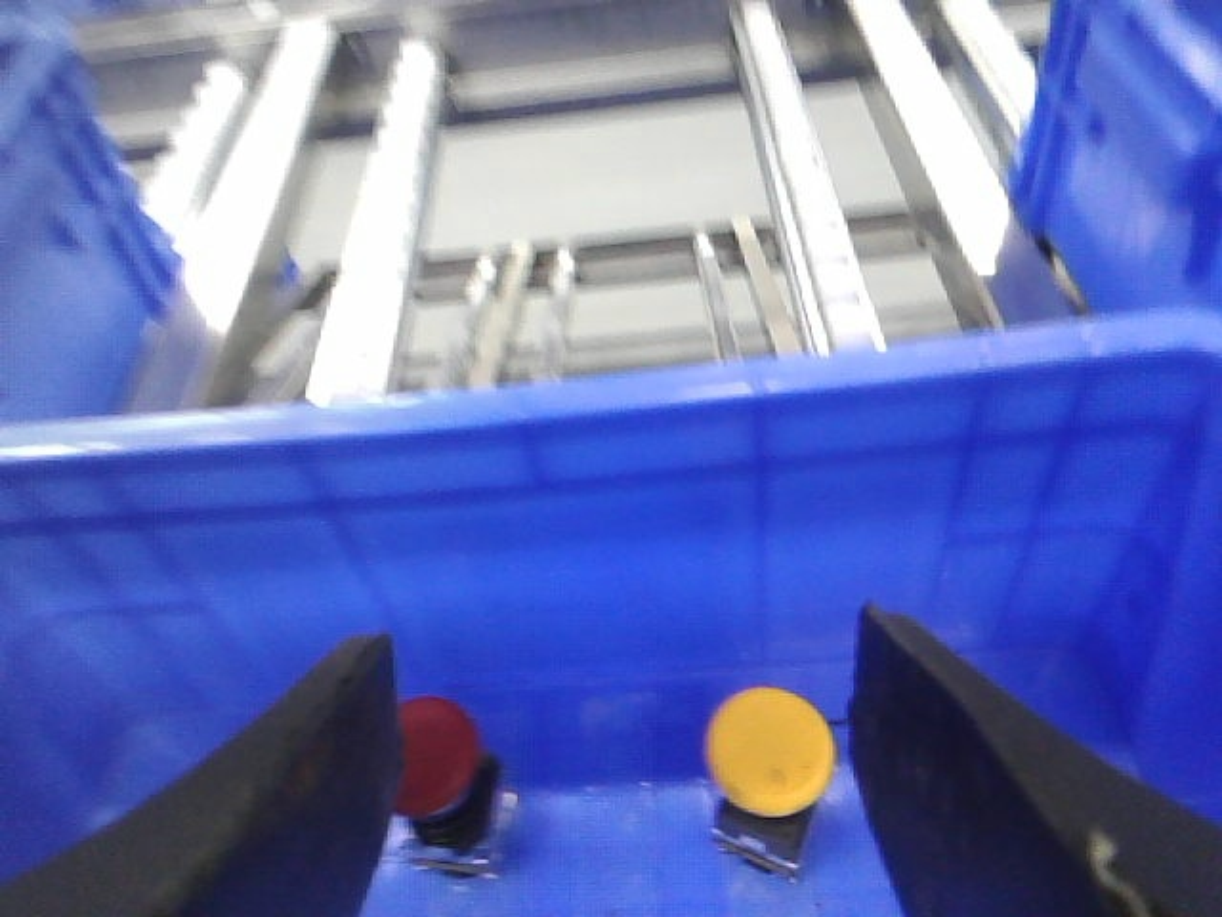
<question>Quick one: the yellow button at pixel (770, 746) wider than 9 cm?
(A) No
(B) Yes</question>
<answer>(A)</answer>
<question>The blue crate at pixel (587, 558) doesn't move. Which direction in the frame, up or down, does the yellow button at pixel (770, 746) have to travel to reach it?
(A) down
(B) up</question>
<answer>(B)</answer>
<question>To get the yellow button at pixel (770, 746) over to the red button at pixel (443, 753), would it have to go right or left in the image?
(A) right
(B) left</question>
<answer>(B)</answer>
<question>In the camera image, is the blue crate at pixel (587, 558) up or down from the red button at pixel (443, 753)?
(A) up
(B) down</question>
<answer>(A)</answer>
